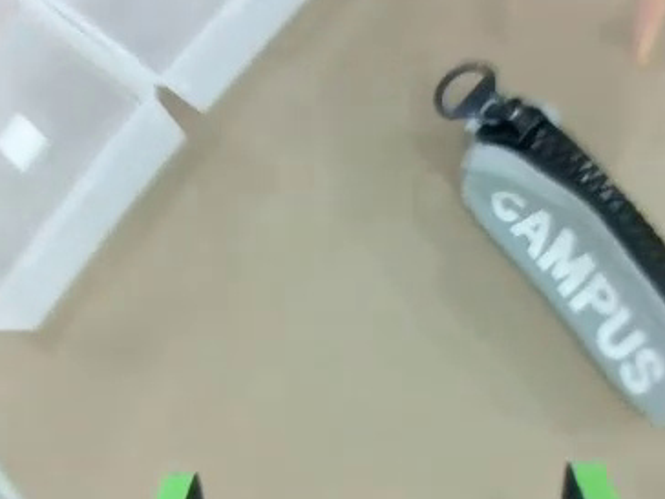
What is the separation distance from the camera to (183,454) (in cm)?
43.5

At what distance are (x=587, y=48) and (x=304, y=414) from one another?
1.050ft

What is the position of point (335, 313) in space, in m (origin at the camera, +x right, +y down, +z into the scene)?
(0.002, 0.042, 0.433)

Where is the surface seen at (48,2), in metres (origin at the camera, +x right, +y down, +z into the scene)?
(-0.234, -0.204, 0.487)

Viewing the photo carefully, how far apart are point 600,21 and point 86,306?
1.426ft

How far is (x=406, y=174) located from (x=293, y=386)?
6.29 inches

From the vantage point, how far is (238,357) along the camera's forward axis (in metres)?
0.442

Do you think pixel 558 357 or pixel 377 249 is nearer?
pixel 558 357

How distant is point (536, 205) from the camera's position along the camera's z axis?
36.4 cm

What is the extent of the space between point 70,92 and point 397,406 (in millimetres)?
379

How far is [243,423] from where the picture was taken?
0.431 metres

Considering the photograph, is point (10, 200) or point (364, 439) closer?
point (364, 439)

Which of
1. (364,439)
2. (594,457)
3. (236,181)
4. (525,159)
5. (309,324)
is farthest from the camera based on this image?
(236,181)

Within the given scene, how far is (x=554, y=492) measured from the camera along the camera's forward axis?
0.373 meters

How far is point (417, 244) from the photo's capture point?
43.1 cm

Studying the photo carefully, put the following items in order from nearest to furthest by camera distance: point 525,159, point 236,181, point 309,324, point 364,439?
point 525,159 < point 364,439 < point 309,324 < point 236,181

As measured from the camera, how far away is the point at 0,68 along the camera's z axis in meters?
0.568

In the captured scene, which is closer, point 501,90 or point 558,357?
point 558,357

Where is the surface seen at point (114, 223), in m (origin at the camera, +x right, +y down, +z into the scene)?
(-0.165, -0.021, 0.484)

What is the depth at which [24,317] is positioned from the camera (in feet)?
1.513

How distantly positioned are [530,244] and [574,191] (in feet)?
0.234

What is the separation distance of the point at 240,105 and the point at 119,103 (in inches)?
4.28

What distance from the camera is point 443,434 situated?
398mm
